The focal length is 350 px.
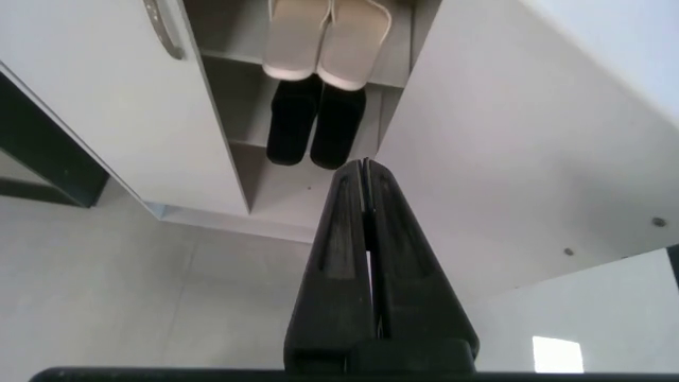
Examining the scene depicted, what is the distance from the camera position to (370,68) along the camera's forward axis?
1.662ft

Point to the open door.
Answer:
(530, 149)

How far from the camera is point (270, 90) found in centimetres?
74.3
